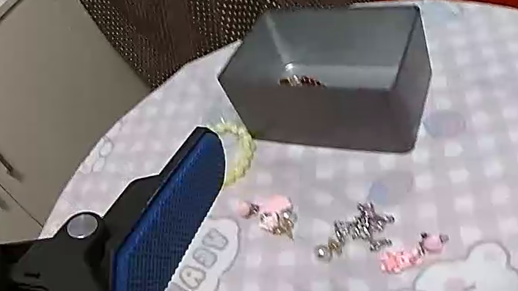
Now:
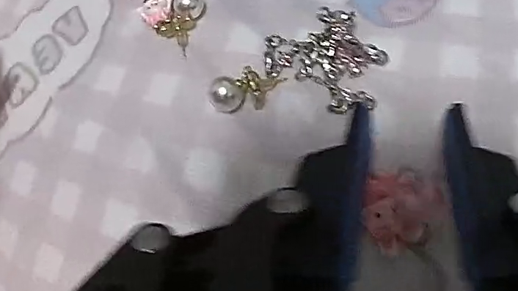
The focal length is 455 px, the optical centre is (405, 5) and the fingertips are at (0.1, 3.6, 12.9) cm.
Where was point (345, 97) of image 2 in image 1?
[377, 243]
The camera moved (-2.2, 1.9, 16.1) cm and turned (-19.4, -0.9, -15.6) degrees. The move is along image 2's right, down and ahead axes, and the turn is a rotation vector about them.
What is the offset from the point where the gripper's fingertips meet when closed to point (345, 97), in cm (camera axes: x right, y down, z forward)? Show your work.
Match in image 1: (377, 243)
Lens distortion: too large to triangulate
Depth by eye ≈ 13.5 cm
Right of the camera = (x − centre x) × depth / focal length = (345 − 405) × 13.5 / 455 = -1.8 cm
Down from the camera = (y − centre y) × depth / focal length = (97 − 5) × 13.5 / 455 = 2.7 cm
From the fingertips = (right, down, depth) − fingertips = (-1.8, 2.7, 13.5) − (0.1, 3.6, 12.9) = (-1.9, -0.9, 0.6) cm
Between the fingers? maybe
